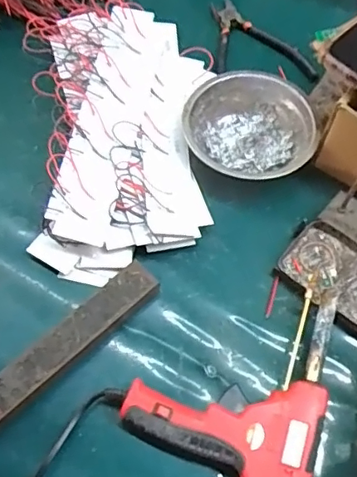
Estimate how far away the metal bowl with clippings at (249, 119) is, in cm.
52.9
